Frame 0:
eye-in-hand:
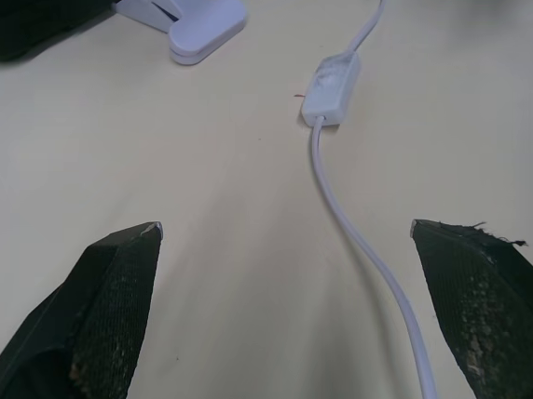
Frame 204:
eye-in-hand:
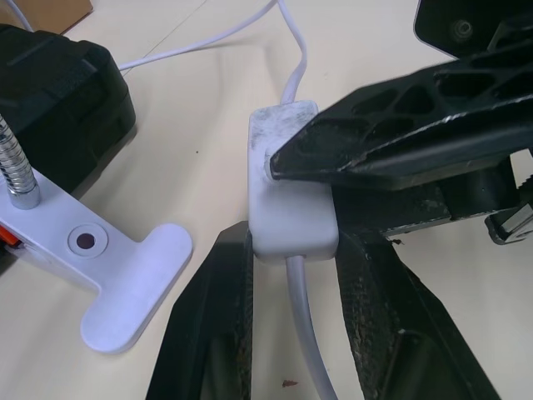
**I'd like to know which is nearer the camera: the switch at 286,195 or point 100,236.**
Between the switch at 286,195 and point 100,236, the one closer to the camera is the switch at 286,195.

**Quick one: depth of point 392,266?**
The camera depth at point 392,266 is 68 mm.

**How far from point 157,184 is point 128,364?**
Measured point to point, point 128,364 and point 157,184 are 119 mm apart.

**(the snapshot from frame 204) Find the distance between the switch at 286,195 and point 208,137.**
The direct distance between the switch at 286,195 and point 208,137 works out to 190 mm.

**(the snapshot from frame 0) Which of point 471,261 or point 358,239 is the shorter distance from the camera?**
Depth-wise, of point 471,261 and point 358,239, the nearer is point 471,261.

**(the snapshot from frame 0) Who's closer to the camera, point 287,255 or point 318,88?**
Of the two, point 287,255 and point 318,88, the one nearest the camera is point 287,255.

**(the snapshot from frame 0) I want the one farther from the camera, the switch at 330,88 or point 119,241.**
From the camera's viewpoint, the farther of the switch at 330,88 and point 119,241 is the switch at 330,88.

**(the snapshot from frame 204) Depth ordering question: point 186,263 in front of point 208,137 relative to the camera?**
Yes.

